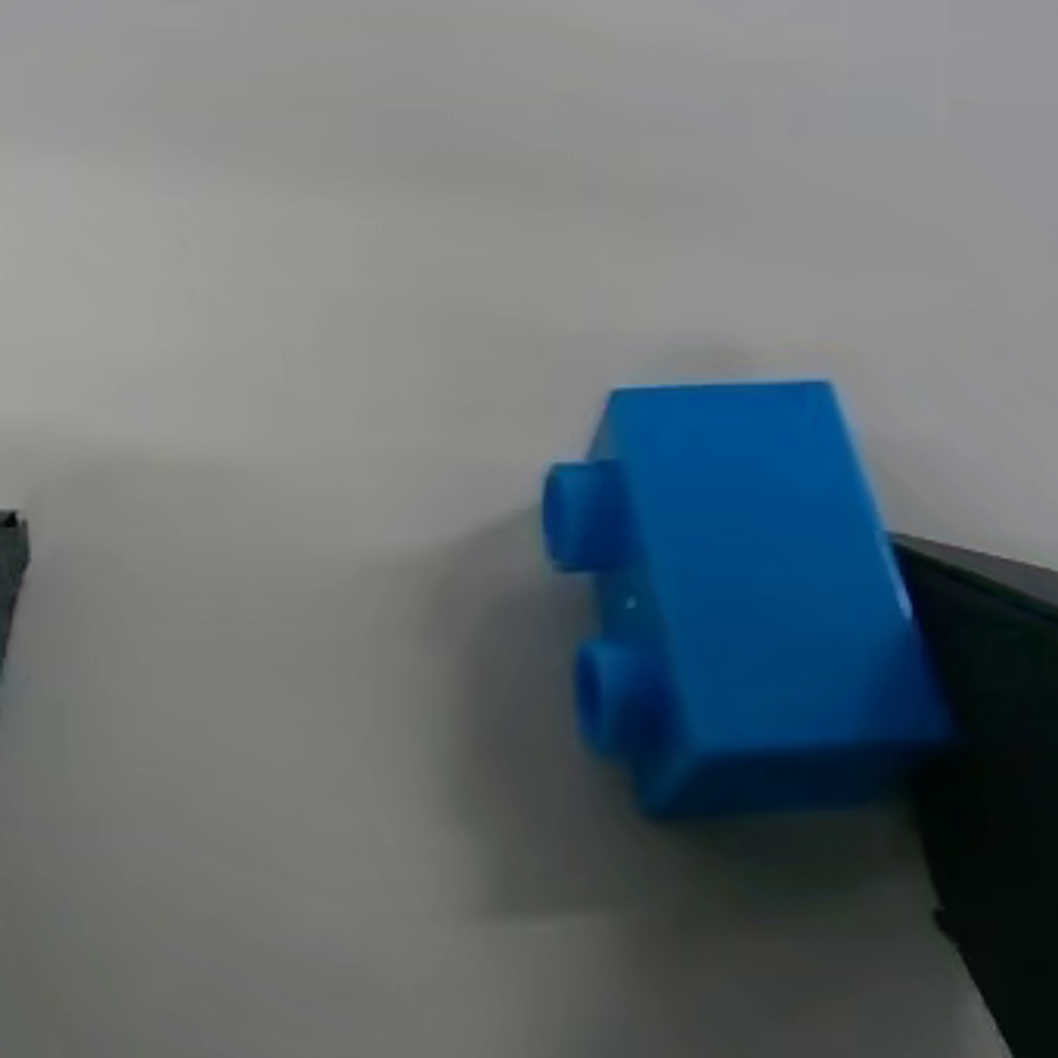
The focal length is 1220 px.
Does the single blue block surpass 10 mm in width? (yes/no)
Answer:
Yes.
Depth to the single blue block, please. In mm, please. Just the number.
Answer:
88
